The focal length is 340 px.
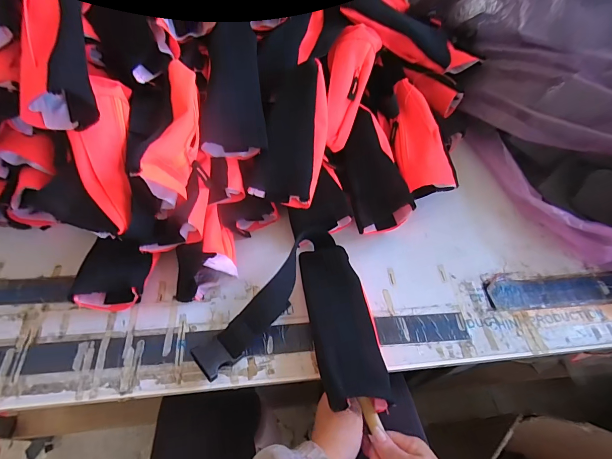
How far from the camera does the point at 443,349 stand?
0.467 m

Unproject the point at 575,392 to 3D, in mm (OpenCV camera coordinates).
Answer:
(829, 503, 1040)

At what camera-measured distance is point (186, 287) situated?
466 mm

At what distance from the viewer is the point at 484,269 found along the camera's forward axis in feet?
1.754

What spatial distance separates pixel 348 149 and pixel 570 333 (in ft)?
1.401

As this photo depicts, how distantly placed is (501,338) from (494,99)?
429mm

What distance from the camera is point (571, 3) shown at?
21.85 inches

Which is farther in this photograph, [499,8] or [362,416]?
[499,8]

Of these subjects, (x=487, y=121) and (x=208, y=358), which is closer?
(x=208, y=358)

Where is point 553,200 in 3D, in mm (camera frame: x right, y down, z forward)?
(407, -48, 556)

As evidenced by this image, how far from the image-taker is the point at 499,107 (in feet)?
2.038

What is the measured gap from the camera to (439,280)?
0.526 meters

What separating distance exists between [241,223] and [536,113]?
53.4 cm

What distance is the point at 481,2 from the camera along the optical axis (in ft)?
2.172

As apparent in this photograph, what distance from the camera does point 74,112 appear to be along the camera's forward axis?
41.9cm

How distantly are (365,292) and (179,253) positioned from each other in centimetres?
27.4

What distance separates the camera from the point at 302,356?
1.477ft

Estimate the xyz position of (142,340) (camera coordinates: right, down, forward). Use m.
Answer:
(-0.219, 0.149, 0.451)

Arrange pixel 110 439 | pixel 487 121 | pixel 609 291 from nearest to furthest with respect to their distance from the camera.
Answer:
pixel 609 291 < pixel 487 121 < pixel 110 439

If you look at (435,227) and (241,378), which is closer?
(241,378)

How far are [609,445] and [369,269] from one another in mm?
639

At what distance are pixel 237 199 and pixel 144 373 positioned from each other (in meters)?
0.264

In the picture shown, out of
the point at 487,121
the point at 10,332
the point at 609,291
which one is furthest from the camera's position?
the point at 487,121
